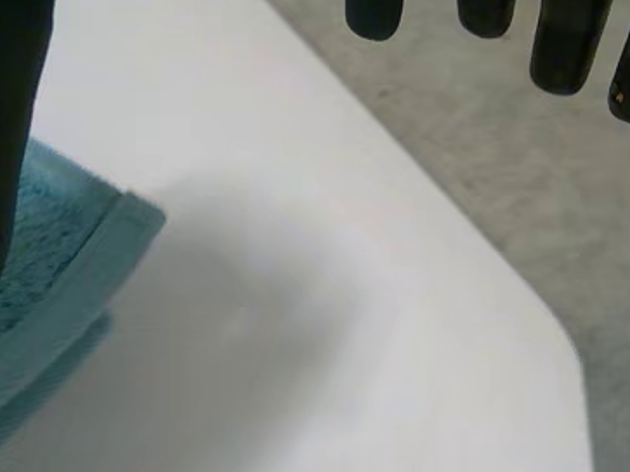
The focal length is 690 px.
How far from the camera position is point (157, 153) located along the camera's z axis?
29.3 centimetres

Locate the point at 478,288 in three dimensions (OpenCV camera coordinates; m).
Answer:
(0.110, 0.036, 0.457)

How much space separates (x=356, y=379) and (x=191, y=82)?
0.182 meters

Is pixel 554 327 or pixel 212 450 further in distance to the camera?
pixel 554 327

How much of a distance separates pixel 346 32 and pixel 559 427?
1.049 feet

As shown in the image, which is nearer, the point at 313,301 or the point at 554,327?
the point at 313,301

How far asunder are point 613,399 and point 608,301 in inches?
3.68

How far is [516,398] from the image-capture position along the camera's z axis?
384 millimetres

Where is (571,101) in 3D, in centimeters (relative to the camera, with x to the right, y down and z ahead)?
(18.6, -9.7, 49.0)

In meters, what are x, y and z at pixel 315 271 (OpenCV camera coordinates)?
(0.000, 0.017, 0.315)

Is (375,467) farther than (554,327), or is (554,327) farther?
(554,327)

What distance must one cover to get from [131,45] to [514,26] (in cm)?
27.6

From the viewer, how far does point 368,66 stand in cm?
52.5

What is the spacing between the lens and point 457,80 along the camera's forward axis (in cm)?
50.9

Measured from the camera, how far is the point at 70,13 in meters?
0.324

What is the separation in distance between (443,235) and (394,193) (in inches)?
1.92

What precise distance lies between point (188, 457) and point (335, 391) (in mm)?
81

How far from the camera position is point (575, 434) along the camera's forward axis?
416 millimetres

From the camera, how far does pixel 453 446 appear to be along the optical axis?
299 mm

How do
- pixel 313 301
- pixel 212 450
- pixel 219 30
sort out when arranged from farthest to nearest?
pixel 219 30 > pixel 313 301 > pixel 212 450

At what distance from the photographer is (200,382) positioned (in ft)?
0.704

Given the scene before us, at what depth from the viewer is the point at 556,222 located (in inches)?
20.58

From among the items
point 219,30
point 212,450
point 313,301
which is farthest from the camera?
point 219,30
